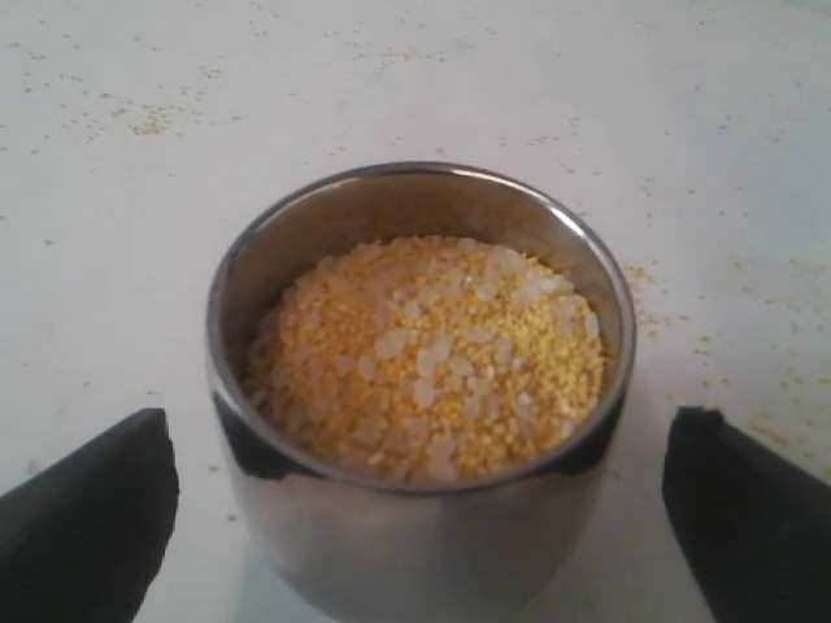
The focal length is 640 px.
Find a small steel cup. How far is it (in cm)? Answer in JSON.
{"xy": [377, 552], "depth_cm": 8.7}
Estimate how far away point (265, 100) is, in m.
0.27
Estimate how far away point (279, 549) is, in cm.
10.1
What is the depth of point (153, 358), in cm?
18.1
